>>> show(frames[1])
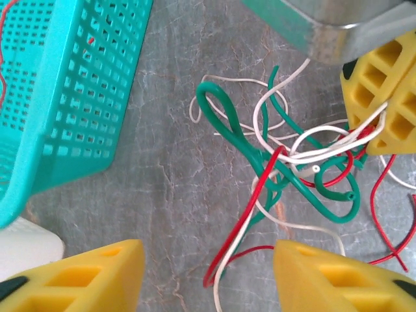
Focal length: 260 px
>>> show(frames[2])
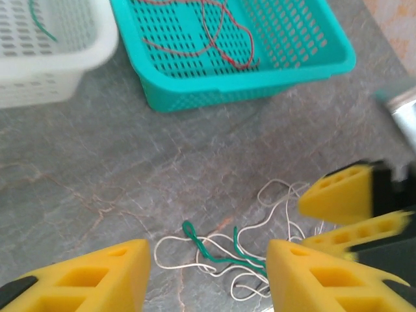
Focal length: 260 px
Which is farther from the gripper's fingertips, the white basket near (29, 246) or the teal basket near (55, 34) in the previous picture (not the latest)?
the white basket
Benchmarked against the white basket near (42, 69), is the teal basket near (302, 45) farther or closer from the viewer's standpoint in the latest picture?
farther
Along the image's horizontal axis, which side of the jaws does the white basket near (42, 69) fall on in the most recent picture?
left
